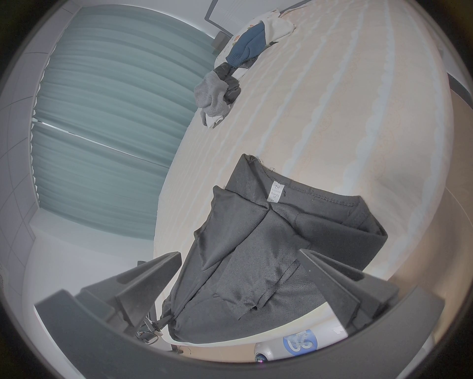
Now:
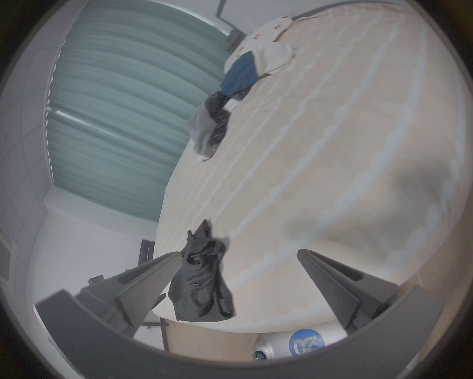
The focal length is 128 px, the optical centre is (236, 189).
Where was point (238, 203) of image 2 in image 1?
[297, 102]
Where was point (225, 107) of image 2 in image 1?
[233, 76]
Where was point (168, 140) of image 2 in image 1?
[159, 146]
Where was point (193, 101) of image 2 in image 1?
[184, 103]
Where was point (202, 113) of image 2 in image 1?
[213, 76]
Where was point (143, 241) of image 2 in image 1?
[139, 262]
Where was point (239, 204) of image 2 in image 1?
[300, 102]
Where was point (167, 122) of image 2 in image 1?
[158, 126]
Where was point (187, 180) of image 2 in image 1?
[192, 161]
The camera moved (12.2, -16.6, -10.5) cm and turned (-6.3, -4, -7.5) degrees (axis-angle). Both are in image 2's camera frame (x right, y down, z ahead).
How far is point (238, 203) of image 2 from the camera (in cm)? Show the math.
Same point in image 1: (297, 102)
Lens distortion: too large to triangulate
Depth by eye ≈ 24.8 cm
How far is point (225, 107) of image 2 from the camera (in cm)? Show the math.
Same point in image 1: (233, 76)
Lens distortion: too large to triangulate
Depth by eye ≈ 46.6 cm
